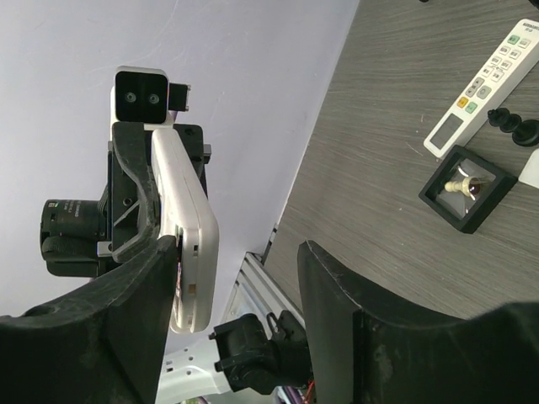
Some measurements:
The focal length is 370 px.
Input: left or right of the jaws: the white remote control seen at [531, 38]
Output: Right.
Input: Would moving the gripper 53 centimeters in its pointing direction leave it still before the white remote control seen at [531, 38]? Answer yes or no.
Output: No.
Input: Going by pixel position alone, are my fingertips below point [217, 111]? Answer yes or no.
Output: Yes.
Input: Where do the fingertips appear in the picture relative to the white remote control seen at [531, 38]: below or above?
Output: Below.
